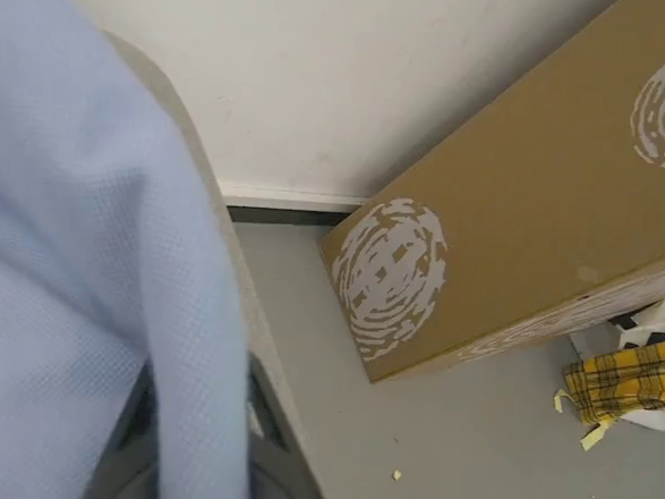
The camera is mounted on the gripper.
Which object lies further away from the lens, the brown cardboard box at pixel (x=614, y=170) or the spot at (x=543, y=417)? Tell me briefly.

I'd go with the spot at (x=543, y=417).

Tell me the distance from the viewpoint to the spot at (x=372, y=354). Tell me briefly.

Somewhere near 32.8 in.

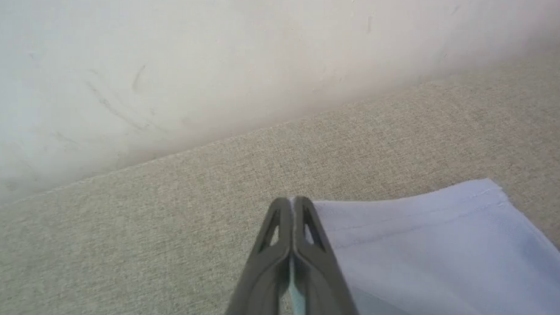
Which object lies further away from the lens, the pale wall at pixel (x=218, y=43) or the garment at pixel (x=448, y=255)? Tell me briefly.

I'd go with the pale wall.

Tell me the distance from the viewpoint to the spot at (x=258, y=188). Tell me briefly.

Somewhere near 8.1 in.

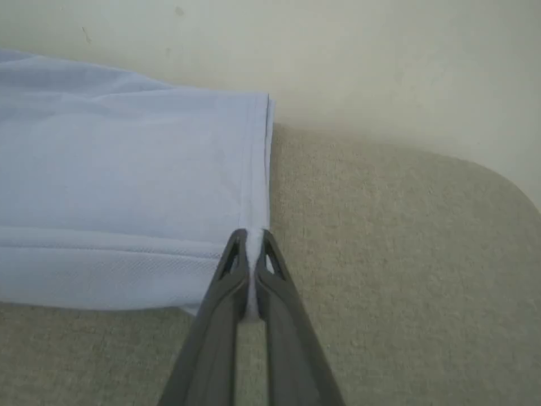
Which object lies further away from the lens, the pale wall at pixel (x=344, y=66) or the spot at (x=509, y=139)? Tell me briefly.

I'd go with the spot at (x=509, y=139).

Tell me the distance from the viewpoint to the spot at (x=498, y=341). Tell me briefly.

Somewhere near 7.6 in.

